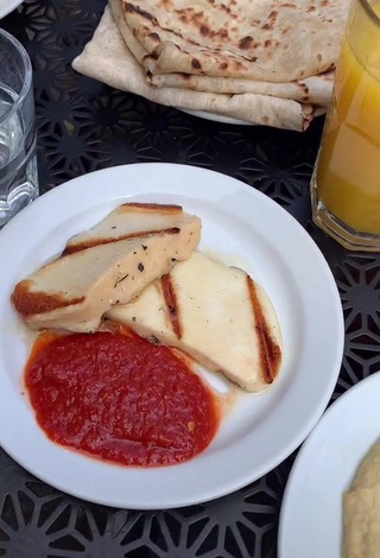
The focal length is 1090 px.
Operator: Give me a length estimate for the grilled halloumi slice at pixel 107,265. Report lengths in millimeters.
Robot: Maybe 99 millimeters.
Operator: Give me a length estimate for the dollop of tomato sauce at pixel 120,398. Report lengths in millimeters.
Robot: Maybe 96 millimeters.
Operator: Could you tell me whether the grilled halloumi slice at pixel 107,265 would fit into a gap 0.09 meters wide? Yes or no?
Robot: Yes
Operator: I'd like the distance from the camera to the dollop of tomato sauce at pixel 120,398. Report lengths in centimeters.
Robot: I'd estimate 52.5 centimeters.
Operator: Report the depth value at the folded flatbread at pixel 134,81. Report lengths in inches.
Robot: It's roughly 24.9 inches from the lens.
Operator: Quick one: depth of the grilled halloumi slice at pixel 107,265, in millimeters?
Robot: Maybe 542 millimeters.
